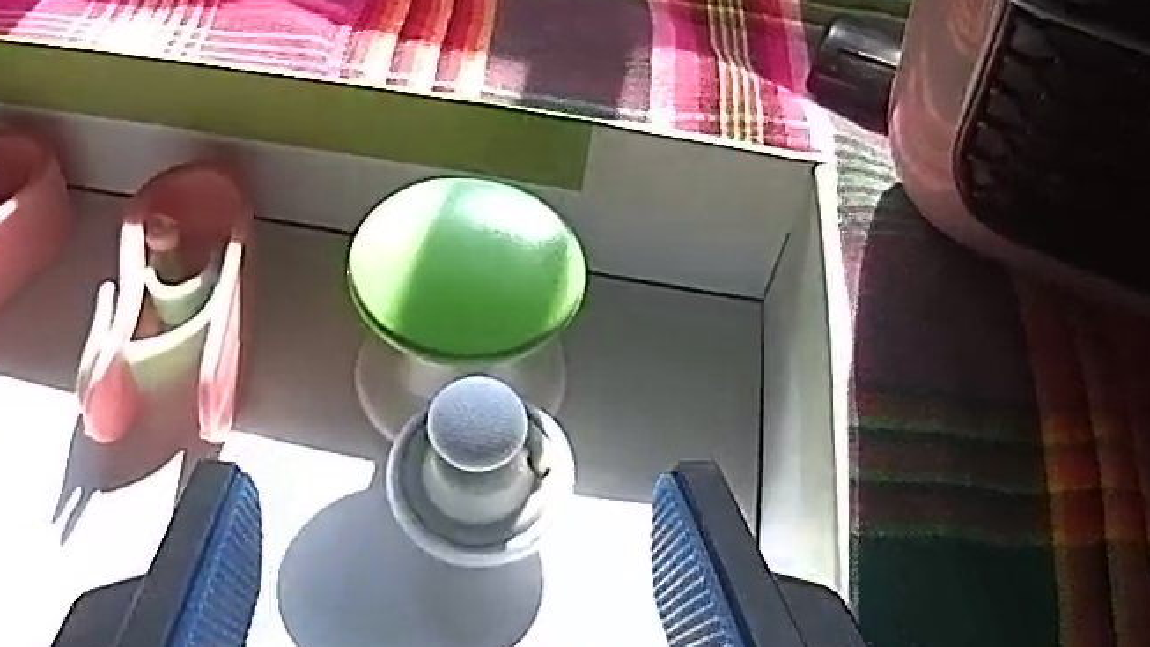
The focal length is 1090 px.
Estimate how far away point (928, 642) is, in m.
0.146
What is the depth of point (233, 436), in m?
0.168
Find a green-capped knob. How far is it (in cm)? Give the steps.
Position in the image: (458, 270)
Edges: (349, 269), (585, 269)
Size in pixels = 585 - 349 = 236 px
Physical size ≈ 3.3 cm
Depth = focal length * physical size / size in pixels = 1090 * 3.3 / 236 = 15.2 cm
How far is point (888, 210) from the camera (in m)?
0.209
